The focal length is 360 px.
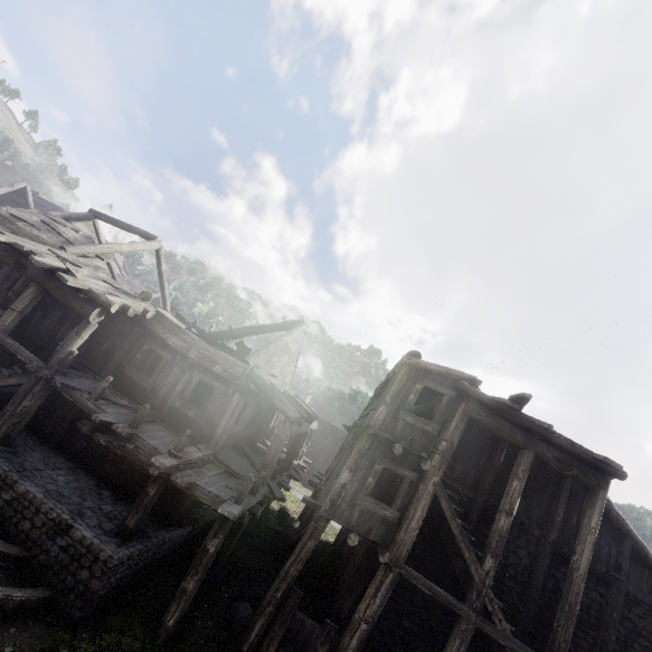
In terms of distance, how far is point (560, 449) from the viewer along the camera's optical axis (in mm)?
11635

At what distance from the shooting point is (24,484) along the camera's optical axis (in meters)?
9.01

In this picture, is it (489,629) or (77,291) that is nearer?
(489,629)

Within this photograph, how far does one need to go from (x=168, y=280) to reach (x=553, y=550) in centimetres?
6021

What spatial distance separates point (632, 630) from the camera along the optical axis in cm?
1101

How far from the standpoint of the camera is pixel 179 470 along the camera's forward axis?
31.6 ft

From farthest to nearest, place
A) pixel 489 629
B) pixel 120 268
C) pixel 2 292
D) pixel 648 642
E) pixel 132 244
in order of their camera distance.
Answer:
pixel 120 268 > pixel 132 244 > pixel 2 292 > pixel 648 642 > pixel 489 629

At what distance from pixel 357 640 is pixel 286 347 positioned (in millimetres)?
10466

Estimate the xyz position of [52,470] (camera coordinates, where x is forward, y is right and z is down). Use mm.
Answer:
(10626, -8198, 4354)

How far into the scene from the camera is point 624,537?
38.7 feet

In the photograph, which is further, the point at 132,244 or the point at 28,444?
the point at 132,244

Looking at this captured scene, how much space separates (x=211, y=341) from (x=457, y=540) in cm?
1182

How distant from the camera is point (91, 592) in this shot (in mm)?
8002

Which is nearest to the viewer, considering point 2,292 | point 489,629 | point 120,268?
point 489,629

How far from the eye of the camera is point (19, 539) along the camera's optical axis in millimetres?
8531

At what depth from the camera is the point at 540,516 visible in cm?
1209

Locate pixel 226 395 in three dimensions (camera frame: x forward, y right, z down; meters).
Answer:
(12.51, -3.48, 2.47)

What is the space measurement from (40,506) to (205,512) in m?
6.34

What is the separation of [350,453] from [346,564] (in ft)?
19.2

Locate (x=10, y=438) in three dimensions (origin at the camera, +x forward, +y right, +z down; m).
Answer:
(10.32, -9.14, 3.31)

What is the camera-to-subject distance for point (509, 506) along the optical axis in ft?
33.3

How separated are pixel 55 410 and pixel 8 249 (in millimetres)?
5680

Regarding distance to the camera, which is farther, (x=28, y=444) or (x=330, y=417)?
(x=330, y=417)
